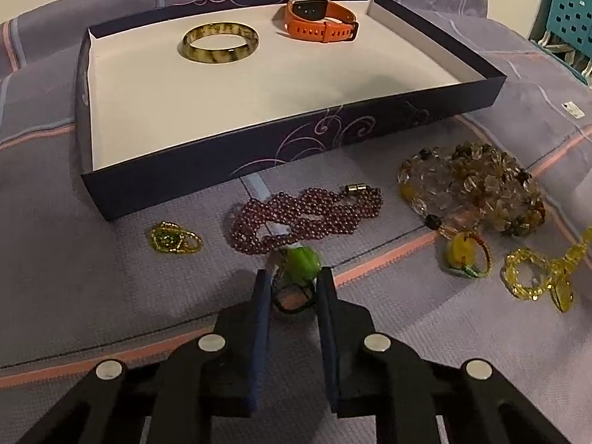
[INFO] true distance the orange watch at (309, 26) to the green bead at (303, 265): 0.215 metres
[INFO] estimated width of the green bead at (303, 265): 0.015 metres
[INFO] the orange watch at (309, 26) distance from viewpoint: 0.257 metres
